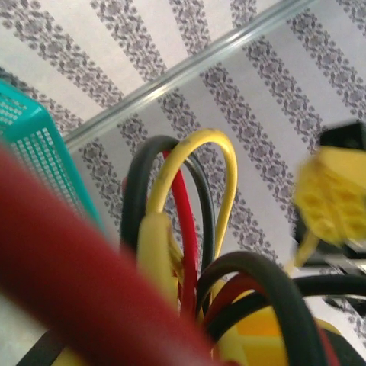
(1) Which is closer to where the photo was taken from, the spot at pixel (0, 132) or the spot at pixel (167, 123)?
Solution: the spot at pixel (0, 132)
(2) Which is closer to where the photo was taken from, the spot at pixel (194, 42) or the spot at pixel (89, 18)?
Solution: the spot at pixel (89, 18)
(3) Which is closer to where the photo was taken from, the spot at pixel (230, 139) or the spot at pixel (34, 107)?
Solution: the spot at pixel (34, 107)
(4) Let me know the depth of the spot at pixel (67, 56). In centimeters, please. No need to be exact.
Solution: 60 centimeters
